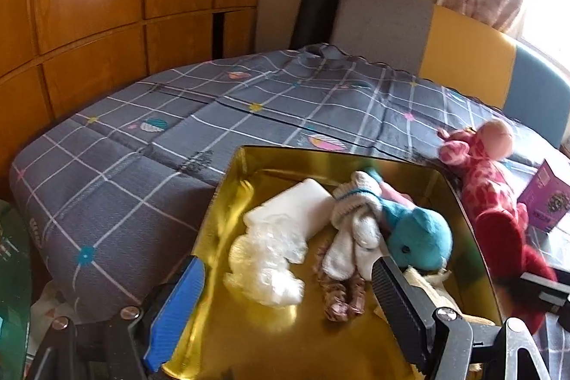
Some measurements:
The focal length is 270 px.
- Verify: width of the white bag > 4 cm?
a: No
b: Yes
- b
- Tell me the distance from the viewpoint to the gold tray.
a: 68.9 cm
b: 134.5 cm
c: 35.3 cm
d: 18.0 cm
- d
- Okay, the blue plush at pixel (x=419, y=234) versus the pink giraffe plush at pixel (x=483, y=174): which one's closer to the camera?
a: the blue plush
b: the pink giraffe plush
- a
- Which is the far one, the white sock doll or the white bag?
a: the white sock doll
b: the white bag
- a
